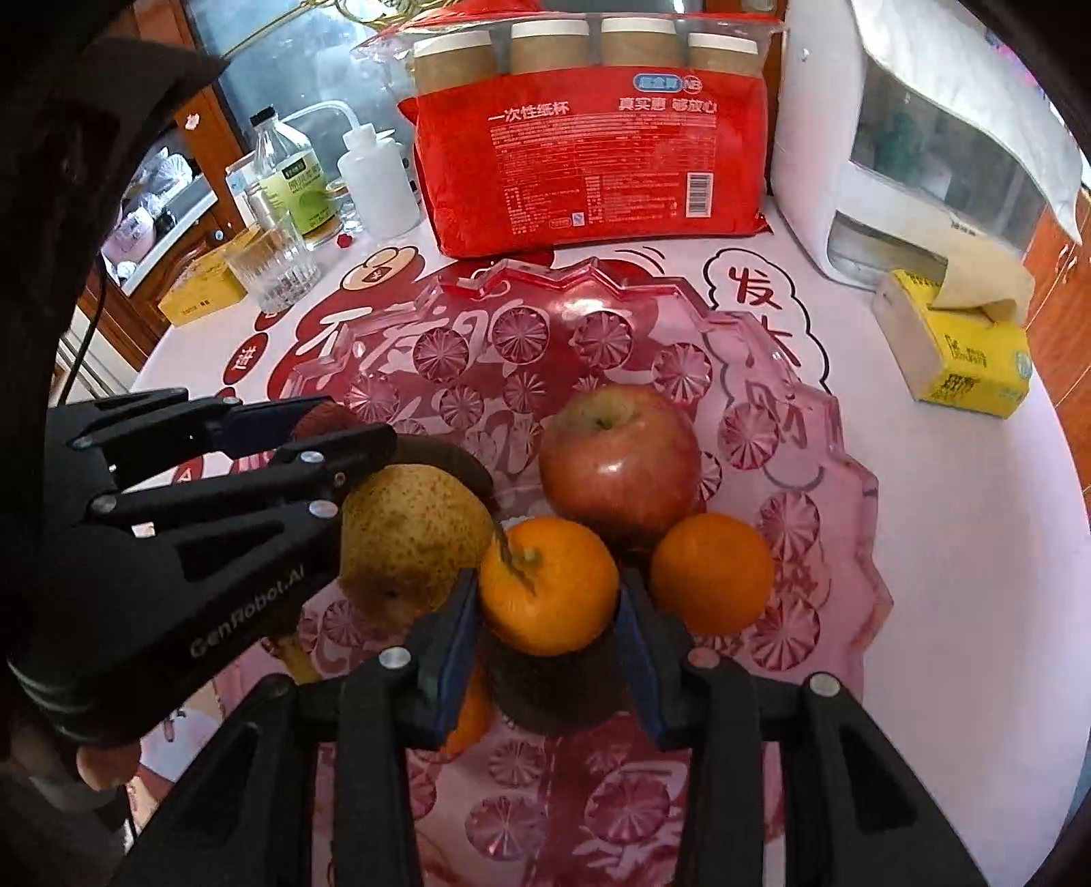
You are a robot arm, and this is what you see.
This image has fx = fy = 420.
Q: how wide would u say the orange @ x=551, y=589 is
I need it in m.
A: about 0.037 meters
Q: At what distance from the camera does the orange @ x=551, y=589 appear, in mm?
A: about 101 millimeters
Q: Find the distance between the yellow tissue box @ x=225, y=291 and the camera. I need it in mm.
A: about 354 millimeters
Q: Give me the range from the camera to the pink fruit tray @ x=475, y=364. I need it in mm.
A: about 212 millimeters
